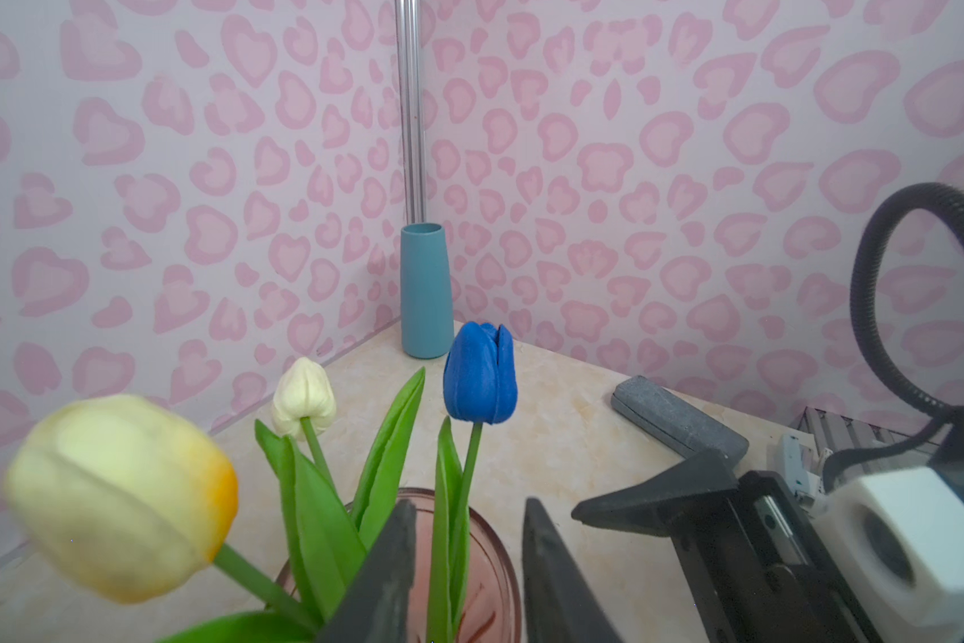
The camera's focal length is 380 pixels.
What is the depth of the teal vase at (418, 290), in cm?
64.6
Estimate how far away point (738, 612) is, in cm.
19.0
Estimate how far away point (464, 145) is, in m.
0.748
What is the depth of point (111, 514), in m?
0.075
